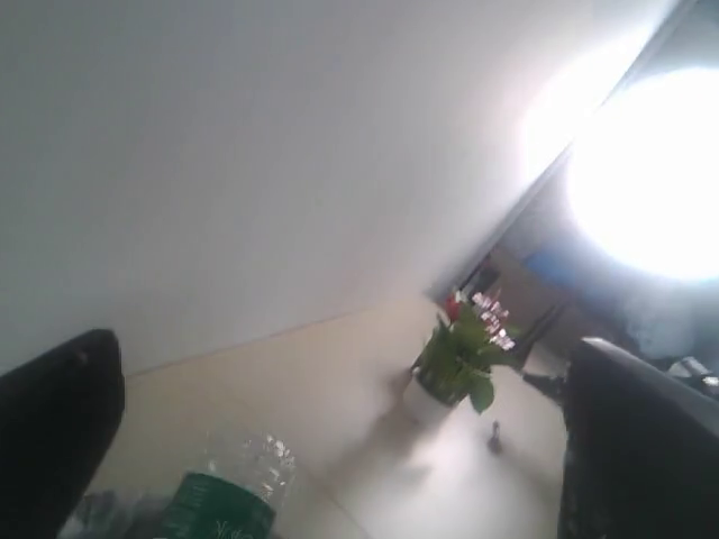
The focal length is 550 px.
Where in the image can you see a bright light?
(652, 168)

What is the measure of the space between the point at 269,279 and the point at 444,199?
508 millimetres

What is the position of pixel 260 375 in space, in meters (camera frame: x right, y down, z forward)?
(-0.173, 0.233, 0.985)

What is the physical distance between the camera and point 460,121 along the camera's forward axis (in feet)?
3.48

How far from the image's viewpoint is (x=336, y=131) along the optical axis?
777 mm

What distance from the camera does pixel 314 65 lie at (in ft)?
2.13

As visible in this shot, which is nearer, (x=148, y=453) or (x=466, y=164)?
(x=148, y=453)

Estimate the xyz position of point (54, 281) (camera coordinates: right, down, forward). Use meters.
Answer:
(-0.304, 0.037, 0.561)

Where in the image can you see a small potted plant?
(461,354)

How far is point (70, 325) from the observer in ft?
2.05

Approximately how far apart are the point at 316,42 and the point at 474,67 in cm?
42.8

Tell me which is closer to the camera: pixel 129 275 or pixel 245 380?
pixel 129 275

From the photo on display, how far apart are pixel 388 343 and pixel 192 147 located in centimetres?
94.2

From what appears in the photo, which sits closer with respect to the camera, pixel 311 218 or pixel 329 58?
pixel 329 58

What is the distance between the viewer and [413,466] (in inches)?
40.10

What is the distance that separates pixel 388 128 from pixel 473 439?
743 mm

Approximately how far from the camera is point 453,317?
125.1 centimetres

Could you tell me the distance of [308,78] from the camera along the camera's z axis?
654 millimetres

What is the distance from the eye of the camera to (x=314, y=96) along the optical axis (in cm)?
68.6
